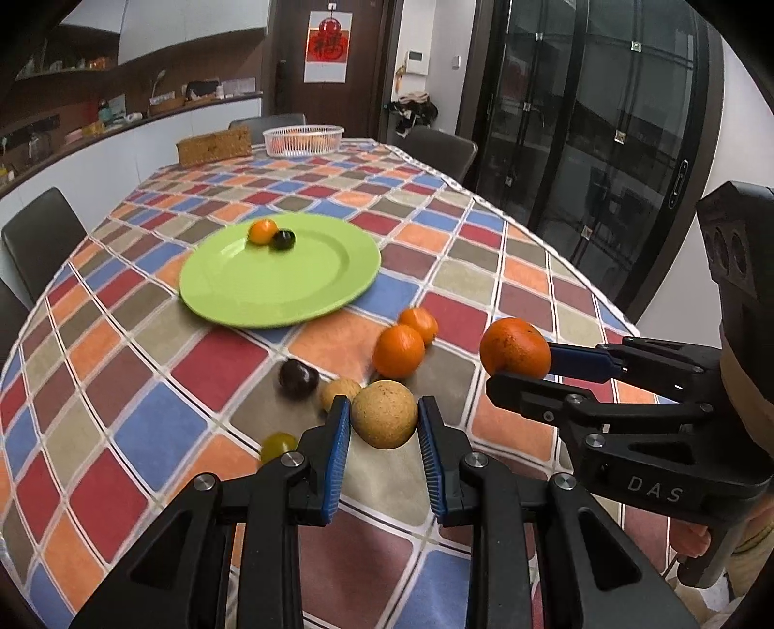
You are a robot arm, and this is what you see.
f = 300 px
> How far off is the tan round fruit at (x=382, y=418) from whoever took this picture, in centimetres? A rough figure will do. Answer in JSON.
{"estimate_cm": 11}
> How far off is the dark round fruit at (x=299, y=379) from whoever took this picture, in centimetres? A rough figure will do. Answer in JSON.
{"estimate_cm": 19}
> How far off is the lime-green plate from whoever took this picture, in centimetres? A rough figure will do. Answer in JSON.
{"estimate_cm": 28}
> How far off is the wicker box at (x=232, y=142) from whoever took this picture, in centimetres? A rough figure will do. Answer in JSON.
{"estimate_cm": 72}
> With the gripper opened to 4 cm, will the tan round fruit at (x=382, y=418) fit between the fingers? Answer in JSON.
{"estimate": true}
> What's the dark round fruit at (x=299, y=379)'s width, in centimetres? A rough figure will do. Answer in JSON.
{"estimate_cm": 3}
